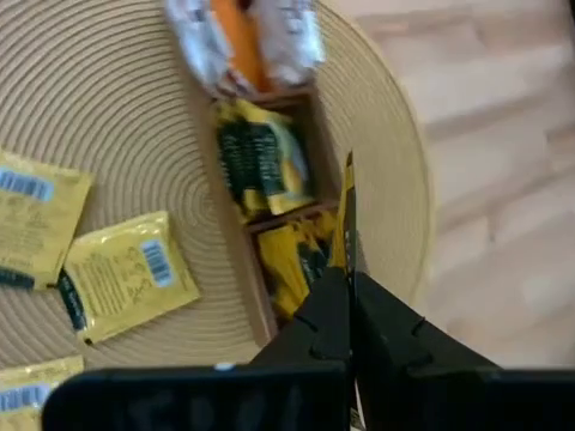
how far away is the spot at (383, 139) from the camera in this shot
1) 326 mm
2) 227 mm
1
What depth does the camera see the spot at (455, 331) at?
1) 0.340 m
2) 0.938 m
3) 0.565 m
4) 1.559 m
1
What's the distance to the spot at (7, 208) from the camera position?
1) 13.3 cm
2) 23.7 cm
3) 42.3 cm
2
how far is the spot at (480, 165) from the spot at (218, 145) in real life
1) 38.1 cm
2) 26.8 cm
2
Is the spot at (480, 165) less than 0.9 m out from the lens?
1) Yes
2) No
1
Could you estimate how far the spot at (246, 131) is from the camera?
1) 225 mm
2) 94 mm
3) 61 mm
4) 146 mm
1
